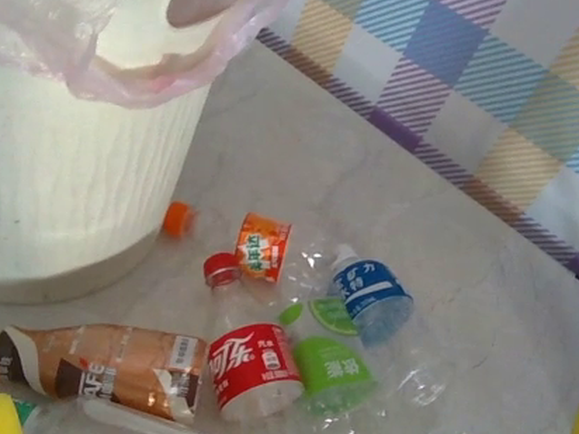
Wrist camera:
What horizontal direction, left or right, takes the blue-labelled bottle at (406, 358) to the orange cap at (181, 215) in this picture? left
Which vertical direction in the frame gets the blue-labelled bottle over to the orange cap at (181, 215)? up
